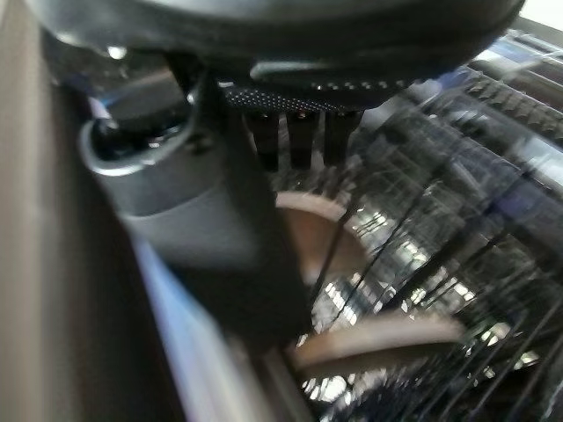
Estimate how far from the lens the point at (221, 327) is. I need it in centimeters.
10.3 cm.
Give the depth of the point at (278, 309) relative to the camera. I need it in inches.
4.0 in.
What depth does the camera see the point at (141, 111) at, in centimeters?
6.1 cm.
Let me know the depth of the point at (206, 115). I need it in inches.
2.4 in.
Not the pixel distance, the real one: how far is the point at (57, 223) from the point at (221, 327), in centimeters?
9.5 cm.
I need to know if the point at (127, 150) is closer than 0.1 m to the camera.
Yes.
